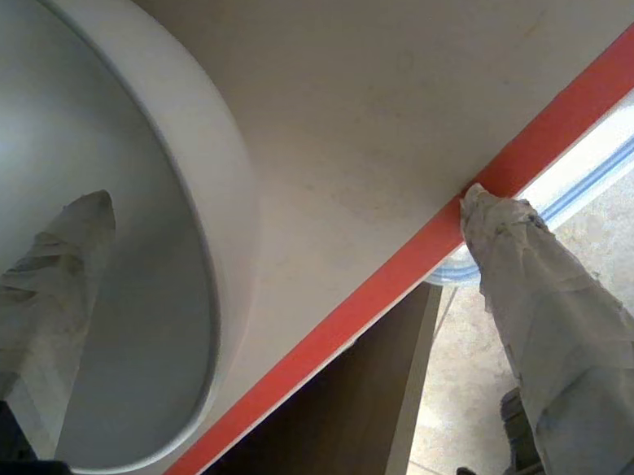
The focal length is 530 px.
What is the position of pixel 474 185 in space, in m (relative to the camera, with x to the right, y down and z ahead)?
(0.036, -0.012, 0.127)

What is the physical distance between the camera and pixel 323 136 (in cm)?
13.1

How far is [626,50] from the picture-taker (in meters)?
0.109

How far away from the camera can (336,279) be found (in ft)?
0.494

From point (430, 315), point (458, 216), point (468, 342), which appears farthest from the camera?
point (468, 342)

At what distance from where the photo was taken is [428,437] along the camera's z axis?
80.9 cm

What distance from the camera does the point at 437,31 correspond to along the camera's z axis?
11.4 centimetres

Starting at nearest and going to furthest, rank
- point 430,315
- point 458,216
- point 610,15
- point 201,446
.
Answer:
point 610,15, point 458,216, point 201,446, point 430,315

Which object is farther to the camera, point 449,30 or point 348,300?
point 348,300

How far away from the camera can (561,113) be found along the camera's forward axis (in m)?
0.117

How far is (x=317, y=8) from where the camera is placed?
0.385 feet

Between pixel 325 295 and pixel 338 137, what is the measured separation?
0.048 metres

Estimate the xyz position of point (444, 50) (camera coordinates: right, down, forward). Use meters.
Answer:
(0.027, -0.040, 0.116)

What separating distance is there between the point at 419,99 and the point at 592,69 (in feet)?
0.110

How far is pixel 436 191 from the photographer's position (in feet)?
0.432

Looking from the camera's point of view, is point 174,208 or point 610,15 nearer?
point 610,15

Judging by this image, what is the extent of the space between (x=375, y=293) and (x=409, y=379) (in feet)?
0.960

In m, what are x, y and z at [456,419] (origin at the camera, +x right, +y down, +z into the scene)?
(0.195, 0.259, 0.774)

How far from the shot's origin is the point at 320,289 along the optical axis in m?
0.154

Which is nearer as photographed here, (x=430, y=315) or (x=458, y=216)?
(x=458, y=216)

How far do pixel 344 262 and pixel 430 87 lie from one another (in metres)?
0.051

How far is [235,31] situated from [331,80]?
0.026 metres

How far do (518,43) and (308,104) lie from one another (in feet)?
0.151
